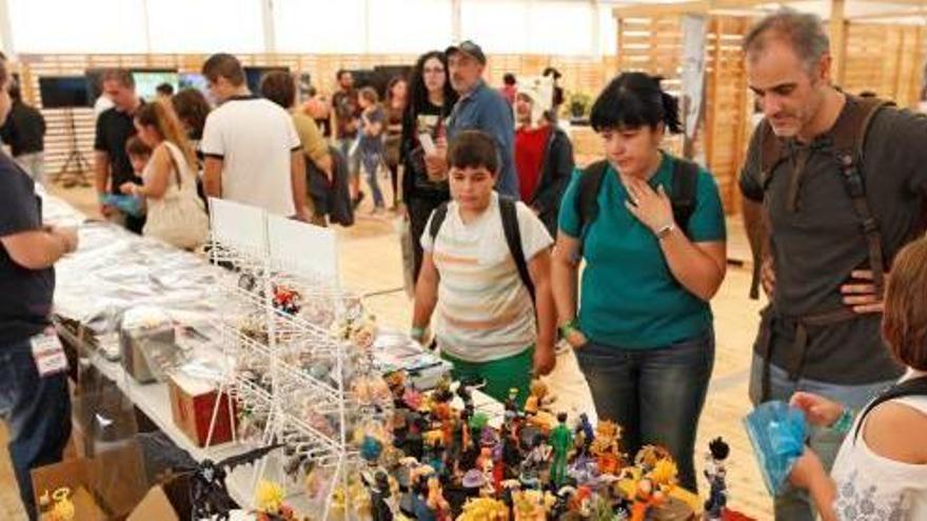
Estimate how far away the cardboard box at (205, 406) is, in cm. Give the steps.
Edge pixels: (200, 379), (200, 447)
Real size ≈ 17.1 cm
Size in the image = 447 − 379 = 68 px
Focal length ≈ 820 px
Depth = focal length × real size / size in the image = 820 × 17.1 / 68 = 206.2 cm
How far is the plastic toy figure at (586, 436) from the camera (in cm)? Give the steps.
Edge pixels: (583, 413), (586, 455)
Real size ≈ 8.2 cm
Size in the image = √((586 − 583)² + (455 − 413)²) = 42 px
Depth = focal length × real size / size in the image = 820 × 8.2 / 42 = 160.1 cm
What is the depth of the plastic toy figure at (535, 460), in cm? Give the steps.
Edge pixels: (542, 439), (537, 487)
Real size ≈ 9.1 cm
Size in the image = √((542 − 537)² + (487 − 439)²) = 48 px
Depth = focal length × real size / size in the image = 820 × 9.1 / 48 = 155.5 cm
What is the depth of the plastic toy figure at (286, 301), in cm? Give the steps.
Edge pixels: (286, 285), (286, 313)
Real size ≈ 6.1 cm
Size in the image = 313 − 285 = 28 px
Depth = focal length × real size / size in the image = 820 × 6.1 / 28 = 178.6 cm
